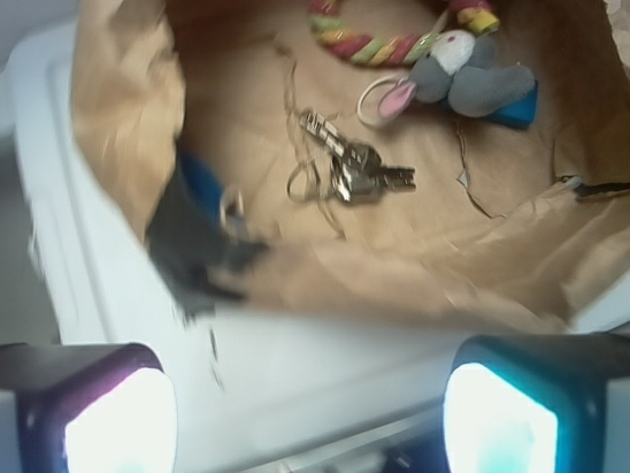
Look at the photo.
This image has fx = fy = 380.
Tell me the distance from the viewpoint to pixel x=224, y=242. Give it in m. about 0.107 meters
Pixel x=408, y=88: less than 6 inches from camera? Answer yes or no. no
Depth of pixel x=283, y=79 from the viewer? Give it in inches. about 9.3 inches
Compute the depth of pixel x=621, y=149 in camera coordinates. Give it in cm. about 18.9 centimeters
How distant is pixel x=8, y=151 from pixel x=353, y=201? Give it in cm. about 22.1 centimeters
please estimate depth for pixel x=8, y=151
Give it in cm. about 22.1 centimeters
